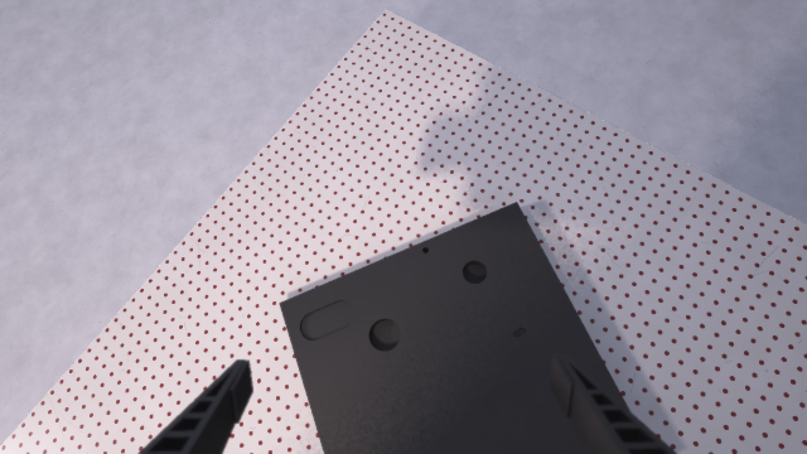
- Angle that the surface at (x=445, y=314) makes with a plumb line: 90 deg
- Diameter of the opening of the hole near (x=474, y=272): 2.0 centimetres
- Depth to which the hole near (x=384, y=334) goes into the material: 1.1 centimetres
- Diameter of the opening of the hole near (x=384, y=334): 2.5 centimetres
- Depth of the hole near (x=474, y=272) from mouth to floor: 1.4 centimetres
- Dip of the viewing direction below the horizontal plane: 70 deg
